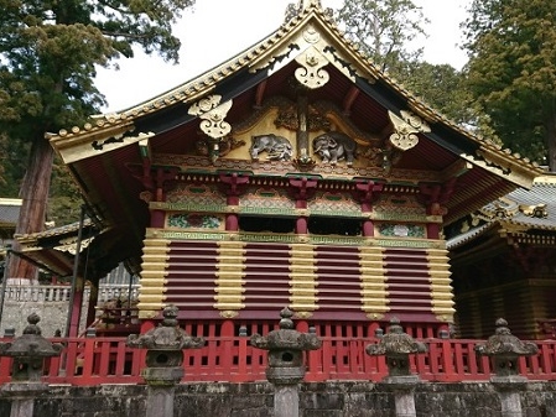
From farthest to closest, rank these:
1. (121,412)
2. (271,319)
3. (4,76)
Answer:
1. (4,76)
2. (271,319)
3. (121,412)

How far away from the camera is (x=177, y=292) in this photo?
10113 millimetres

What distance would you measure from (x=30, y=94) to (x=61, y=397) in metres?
19.0

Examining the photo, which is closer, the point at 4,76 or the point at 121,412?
the point at 121,412

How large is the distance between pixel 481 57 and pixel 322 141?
25338 millimetres

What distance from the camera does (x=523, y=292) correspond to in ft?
49.5

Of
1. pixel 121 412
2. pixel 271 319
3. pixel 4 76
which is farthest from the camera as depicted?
pixel 4 76

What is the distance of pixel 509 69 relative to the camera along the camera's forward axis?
3097 cm

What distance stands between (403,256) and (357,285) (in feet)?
4.20

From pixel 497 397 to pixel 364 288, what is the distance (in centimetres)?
315

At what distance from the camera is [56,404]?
7.80 m

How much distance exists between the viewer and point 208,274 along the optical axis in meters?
10.3

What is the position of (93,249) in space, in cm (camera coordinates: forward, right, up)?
(1448, -513, -114)

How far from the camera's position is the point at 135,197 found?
12231 mm

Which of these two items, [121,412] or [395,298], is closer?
[121,412]

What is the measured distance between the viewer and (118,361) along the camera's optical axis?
8359 millimetres

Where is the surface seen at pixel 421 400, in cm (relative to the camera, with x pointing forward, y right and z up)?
(888, 246, -329)

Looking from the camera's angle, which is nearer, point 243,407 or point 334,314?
point 243,407

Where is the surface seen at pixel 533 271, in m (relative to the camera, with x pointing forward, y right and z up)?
(14.88, 7.32, -1.81)

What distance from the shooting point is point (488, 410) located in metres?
9.10

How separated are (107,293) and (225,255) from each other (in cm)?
1639

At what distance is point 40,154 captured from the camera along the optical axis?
82.6 feet

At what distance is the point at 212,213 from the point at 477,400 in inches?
240
